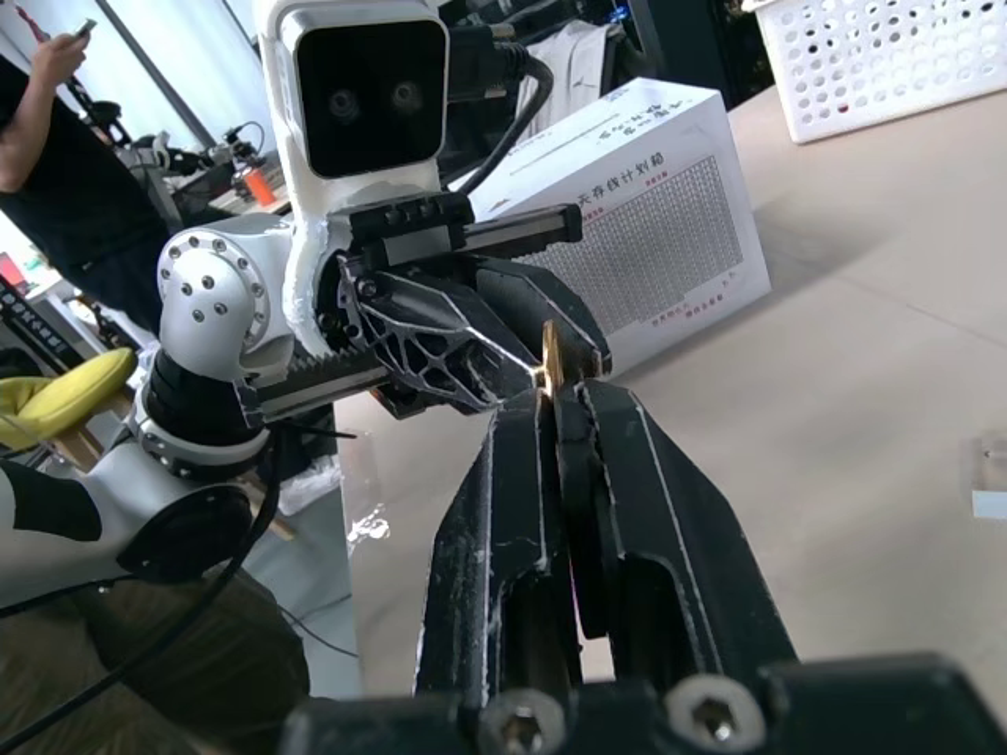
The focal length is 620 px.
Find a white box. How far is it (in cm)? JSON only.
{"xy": [666, 260], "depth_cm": 40.9}
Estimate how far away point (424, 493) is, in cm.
41.4
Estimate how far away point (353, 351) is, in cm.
19.8
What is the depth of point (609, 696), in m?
0.05
